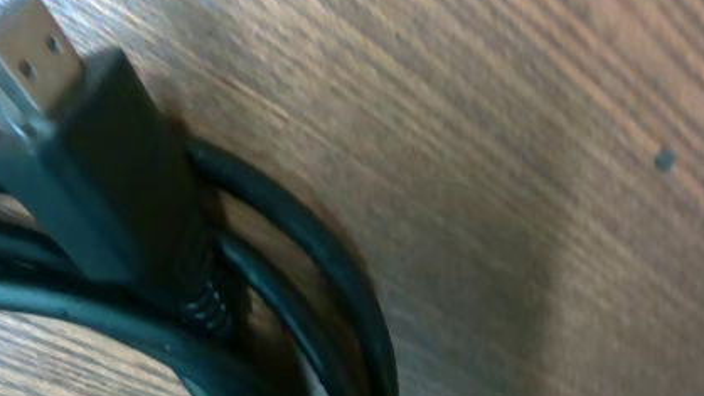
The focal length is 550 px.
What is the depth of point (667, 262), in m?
0.11
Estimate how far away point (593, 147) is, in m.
0.10
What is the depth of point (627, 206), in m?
0.11
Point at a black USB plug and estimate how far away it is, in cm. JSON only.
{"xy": [106, 186], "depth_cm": 6.1}
